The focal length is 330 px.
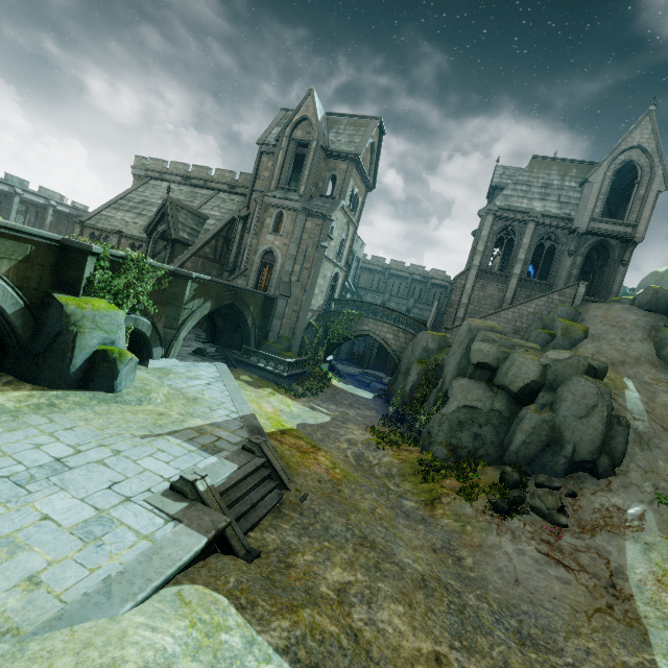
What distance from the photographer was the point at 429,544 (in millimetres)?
10922

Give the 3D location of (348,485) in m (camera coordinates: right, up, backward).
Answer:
(0.52, -5.63, -12.39)

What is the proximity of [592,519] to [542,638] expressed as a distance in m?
5.23

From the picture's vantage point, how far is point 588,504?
39.8 ft

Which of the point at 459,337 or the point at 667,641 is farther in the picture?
the point at 459,337

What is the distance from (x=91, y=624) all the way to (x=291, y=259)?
980 inches

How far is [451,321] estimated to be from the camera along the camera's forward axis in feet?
98.5

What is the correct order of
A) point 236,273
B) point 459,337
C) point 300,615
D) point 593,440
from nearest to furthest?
point 300,615
point 593,440
point 459,337
point 236,273

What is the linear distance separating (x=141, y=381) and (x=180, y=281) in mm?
5621

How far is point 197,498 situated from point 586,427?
14.4 metres

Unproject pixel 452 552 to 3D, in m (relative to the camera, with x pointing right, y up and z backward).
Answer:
(3.81, -7.03, -10.73)

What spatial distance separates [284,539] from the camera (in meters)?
8.53

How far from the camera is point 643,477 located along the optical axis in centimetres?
1257

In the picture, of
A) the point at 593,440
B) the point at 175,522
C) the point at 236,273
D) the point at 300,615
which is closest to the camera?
the point at 300,615

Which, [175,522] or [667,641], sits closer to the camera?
[175,522]

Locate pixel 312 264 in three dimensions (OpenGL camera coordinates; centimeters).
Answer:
(-174, 566, -2722)

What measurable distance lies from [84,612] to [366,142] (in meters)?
31.3

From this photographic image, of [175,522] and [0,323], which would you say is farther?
[0,323]

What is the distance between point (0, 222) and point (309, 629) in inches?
527

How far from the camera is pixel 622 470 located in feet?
42.6

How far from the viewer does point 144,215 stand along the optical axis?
1262 inches

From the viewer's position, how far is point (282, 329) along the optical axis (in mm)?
28172

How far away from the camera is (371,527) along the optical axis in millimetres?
10102
